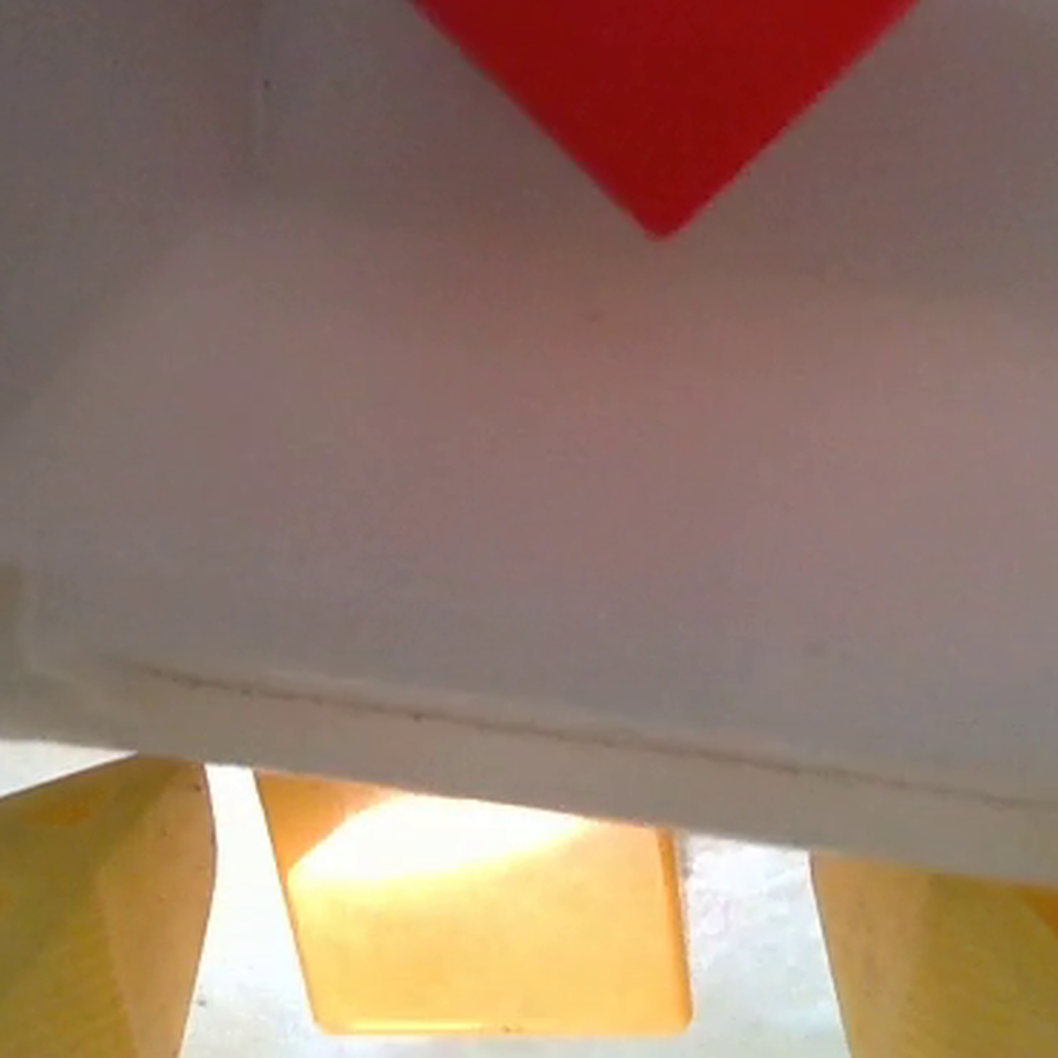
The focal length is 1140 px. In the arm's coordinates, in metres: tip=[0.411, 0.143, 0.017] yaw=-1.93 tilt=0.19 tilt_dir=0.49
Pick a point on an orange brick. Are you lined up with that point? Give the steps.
Orange brick: at (481, 944)
Spot straight below the gripper: (514, 807)
Gap right in the picture ≈ -0.002 m
Gap up in the picture ≈ -0.008 m
Picture right, in the arm's axes = (cos(yaw), sin(yaw)) = (cos(-1.93), sin(-1.93)) = (-0.352, -0.936)
Picture up, in the arm's axes = (-sin(yaw), cos(yaw)) = (0.936, -0.352)
Move = gap right × picture right + gap up × picture up = -0.002 × (-0.352, -0.936) + (-0.008) × (0.936, -0.352) = (-0.007, 0.005) m
New position = tip + move = (0.411, 0.143) + (-0.007, 0.005) = (0.404, 0.148) m
Length of the move = √((-0.007)² + 0.005²) = 0.009 m
Lined up (within 0.02 m)? 0.009 < 0.02, so yes
